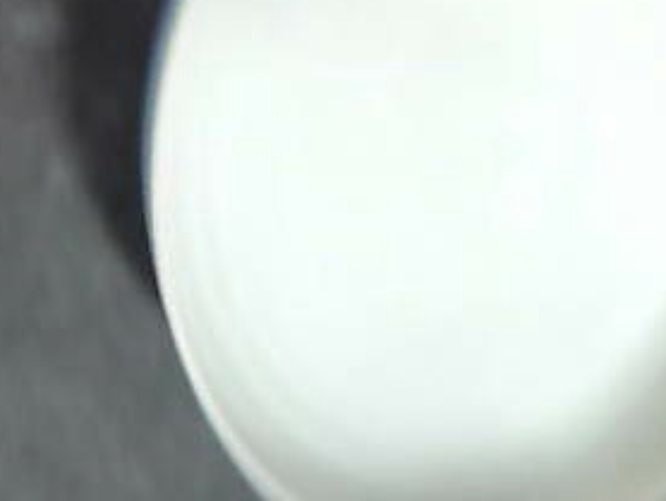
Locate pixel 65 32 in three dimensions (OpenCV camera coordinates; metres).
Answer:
(-0.055, -0.045, 0.227)

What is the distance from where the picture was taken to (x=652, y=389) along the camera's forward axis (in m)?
0.302

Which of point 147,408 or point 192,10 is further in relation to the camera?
point 147,408

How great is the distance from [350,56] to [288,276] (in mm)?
52

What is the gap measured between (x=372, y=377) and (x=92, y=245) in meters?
0.076

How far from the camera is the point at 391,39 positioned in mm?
247

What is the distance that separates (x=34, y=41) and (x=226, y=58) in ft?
0.127

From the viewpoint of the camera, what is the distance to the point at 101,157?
236 mm

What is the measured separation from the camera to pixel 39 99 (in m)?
0.228

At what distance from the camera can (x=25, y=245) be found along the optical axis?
0.234 meters

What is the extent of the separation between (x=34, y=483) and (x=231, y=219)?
74 mm

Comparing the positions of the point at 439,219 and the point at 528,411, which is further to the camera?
the point at 528,411

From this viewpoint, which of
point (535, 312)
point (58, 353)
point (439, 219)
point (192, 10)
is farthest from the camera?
point (535, 312)

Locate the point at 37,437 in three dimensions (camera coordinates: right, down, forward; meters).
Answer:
(-0.066, 0.042, 0.244)

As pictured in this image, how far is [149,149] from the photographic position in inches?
8.54

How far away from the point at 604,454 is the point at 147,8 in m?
0.169

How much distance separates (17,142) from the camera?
228 mm

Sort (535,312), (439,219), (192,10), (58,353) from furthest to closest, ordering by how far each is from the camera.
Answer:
(535,312)
(439,219)
(58,353)
(192,10)

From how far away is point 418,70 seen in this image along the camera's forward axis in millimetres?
253

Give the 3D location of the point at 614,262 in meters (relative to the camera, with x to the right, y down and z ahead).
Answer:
(0.077, 0.003, 0.294)

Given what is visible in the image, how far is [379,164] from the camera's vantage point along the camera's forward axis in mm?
255

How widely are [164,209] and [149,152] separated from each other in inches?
0.50

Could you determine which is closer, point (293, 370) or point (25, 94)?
point (25, 94)
